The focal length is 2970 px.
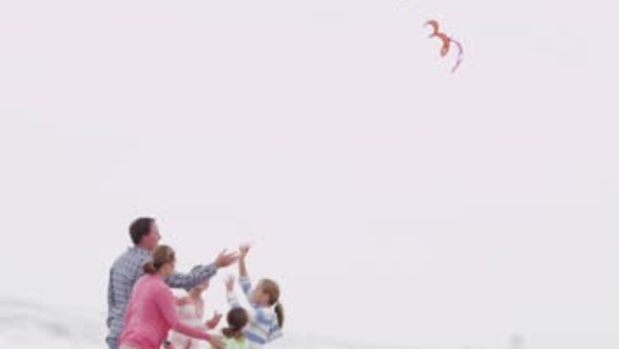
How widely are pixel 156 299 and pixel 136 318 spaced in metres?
0.18

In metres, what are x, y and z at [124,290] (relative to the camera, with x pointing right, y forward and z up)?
(-1.17, 18.70, -0.73)

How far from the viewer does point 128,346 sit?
1798 centimetres

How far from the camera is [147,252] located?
1880 cm

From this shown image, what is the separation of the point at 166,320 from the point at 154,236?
0.87 meters

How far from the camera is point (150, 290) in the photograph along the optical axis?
17941 millimetres

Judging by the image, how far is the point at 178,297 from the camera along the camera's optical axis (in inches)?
789

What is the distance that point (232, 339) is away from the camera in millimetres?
19361

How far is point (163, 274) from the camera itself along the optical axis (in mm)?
18083

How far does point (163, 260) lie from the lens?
1805cm

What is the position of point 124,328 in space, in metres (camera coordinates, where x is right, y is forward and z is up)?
(-1.14, 18.28, -0.95)

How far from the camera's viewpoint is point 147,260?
18692 mm

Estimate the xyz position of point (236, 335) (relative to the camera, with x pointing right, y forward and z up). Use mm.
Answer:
(-477, 19330, -1051)

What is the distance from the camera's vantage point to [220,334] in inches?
759
